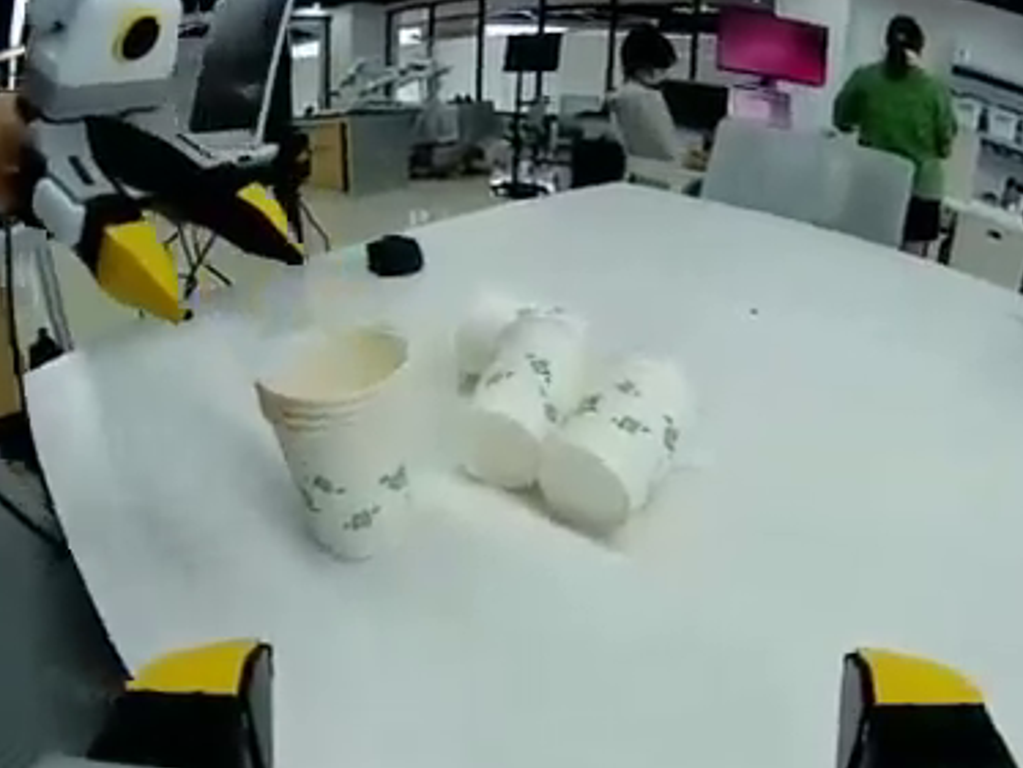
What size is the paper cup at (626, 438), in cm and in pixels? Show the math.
Actual span: about 9.9 cm
Edges: (557, 515), (682, 378)
Apparent span = sqrt((682 - 557)^2 + (515 - 378)^2) = 185 px
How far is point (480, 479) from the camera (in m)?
0.32
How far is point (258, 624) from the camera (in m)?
0.22
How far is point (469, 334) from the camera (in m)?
0.39
